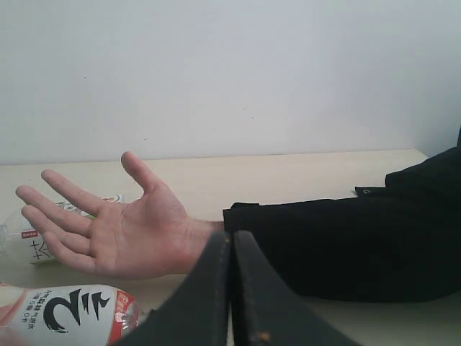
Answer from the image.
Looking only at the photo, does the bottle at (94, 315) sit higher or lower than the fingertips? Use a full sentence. The bottle at (94, 315) is lower in the photo.
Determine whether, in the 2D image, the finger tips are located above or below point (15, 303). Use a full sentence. In the 2D image, the finger tips are above point (15, 303).
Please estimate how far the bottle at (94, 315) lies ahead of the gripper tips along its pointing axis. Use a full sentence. Ignoring sideways offset, the bottle at (94, 315) is ahead of the fingertips along the approach axis by 122 millimeters.
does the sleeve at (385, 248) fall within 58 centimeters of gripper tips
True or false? true
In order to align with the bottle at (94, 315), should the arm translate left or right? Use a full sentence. To reach the bottle at (94, 315), the hand has to go left.
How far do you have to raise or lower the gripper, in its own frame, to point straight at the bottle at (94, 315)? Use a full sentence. The gripper's vertical error to the bottle at (94, 315), expressed in its own frame, is 140 millimeters down.
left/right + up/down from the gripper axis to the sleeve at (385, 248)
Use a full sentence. To line the gripper up with the sleeve at (385, 248) in its own frame, it should move 149 millimeters right and 125 millimeters down.
